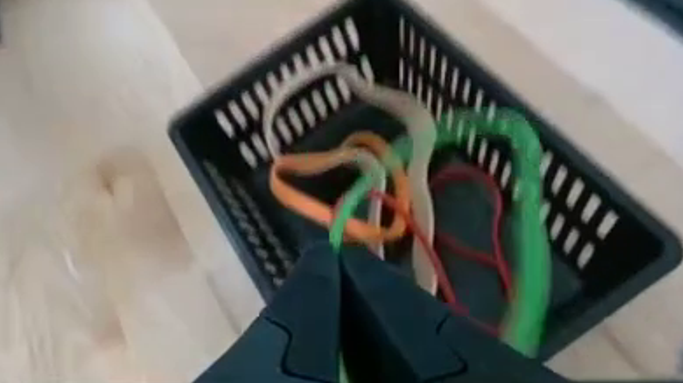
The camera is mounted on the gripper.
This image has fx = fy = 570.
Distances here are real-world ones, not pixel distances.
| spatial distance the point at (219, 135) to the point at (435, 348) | 0.192 meters |
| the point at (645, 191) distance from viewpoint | 0.231 meters |
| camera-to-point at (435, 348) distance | 0.068 meters |
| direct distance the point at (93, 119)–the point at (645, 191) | 0.277 meters |
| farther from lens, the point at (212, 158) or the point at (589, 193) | The point at (212, 158) |
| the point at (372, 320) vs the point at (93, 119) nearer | The point at (372, 320) |
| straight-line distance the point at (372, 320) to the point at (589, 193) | 0.136 meters |
